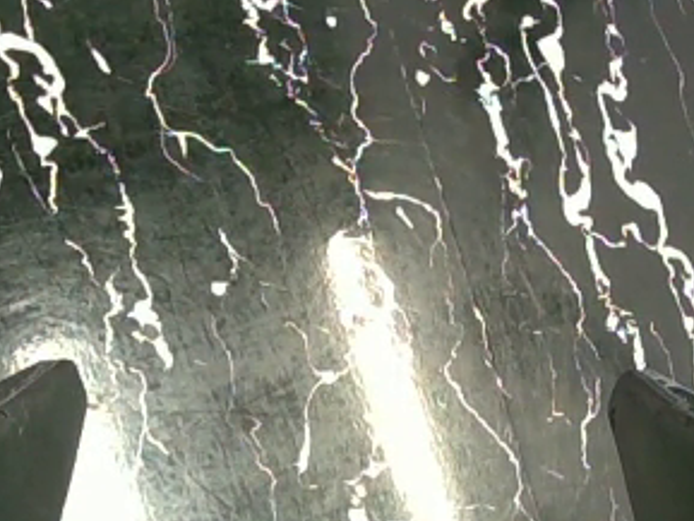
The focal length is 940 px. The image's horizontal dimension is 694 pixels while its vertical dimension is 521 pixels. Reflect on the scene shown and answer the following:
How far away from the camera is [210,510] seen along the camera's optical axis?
0.349m

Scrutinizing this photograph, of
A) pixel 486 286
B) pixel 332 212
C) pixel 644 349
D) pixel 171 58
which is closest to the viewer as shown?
pixel 171 58

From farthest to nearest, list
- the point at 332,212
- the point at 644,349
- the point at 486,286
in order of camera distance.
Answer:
the point at 644,349
the point at 486,286
the point at 332,212

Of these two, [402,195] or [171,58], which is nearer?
[171,58]

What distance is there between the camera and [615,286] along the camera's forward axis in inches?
18.11

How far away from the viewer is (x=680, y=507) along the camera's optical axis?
12.1 centimetres

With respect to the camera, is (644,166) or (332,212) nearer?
(332,212)

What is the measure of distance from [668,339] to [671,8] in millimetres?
180

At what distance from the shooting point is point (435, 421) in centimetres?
40.1

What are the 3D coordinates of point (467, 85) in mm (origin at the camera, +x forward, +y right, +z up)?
(430, 55, 80)

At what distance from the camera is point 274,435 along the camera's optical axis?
36.4 centimetres

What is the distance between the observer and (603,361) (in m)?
0.450

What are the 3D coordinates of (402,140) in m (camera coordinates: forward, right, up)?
(0.410, 0.024, 0.052)

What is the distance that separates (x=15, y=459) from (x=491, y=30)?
364 mm

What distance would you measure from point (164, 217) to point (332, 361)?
8.9cm

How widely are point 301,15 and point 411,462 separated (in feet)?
0.633

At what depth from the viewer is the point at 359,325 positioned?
1.273 ft

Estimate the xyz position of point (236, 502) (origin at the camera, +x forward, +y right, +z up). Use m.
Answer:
(0.354, -0.042, -0.092)

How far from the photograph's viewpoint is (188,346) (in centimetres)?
35.2

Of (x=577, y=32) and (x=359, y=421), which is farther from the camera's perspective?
(x=577, y=32)

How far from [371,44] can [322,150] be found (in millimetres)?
55

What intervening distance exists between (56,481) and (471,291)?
29.6 cm

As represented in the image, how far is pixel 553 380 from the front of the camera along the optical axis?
0.434m
